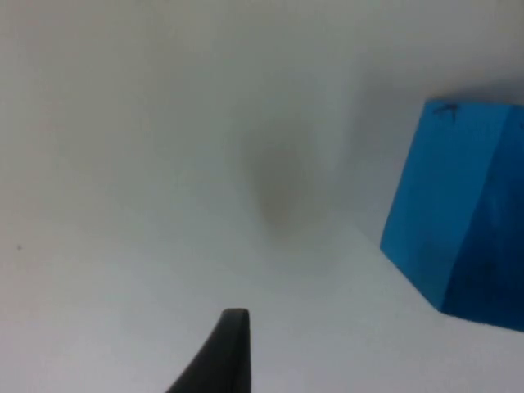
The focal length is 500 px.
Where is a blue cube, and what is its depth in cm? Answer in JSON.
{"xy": [453, 235], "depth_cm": 12.0}
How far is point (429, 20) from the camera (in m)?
0.151
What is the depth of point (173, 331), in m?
0.170
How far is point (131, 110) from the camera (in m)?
0.153
